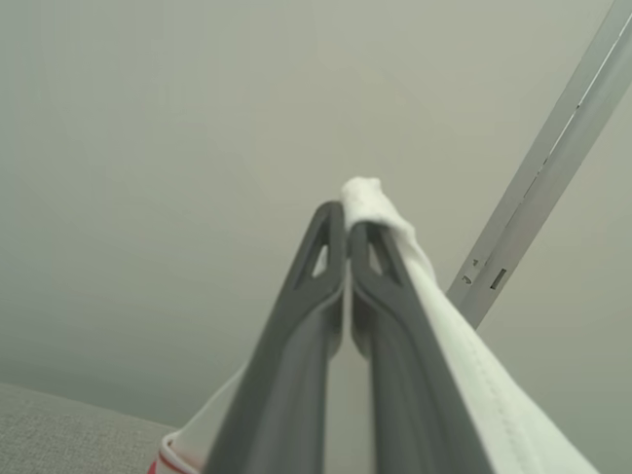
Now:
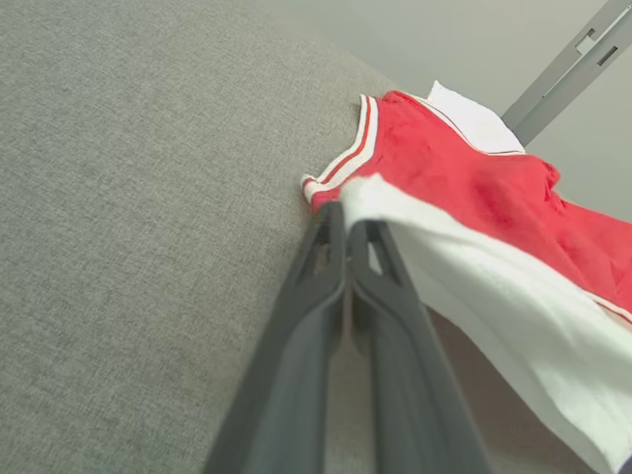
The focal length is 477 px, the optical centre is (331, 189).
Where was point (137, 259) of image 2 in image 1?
out of view
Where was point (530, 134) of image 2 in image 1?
hidden
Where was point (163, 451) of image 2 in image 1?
out of view
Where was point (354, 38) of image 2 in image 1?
[215, 326]
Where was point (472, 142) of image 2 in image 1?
out of view
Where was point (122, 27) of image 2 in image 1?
out of view
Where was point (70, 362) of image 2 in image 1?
out of view
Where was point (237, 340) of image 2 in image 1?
out of view
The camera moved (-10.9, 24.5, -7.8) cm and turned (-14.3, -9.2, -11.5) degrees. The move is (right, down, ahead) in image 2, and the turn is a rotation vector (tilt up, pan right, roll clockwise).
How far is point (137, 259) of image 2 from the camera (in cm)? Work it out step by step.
Match in image 1: out of view, so can't triangulate
Depth by eye ≈ 19.6 cm
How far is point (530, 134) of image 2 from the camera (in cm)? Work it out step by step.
Match in image 1: hidden, so can't triangulate
Depth by eye ≈ 83.1 cm
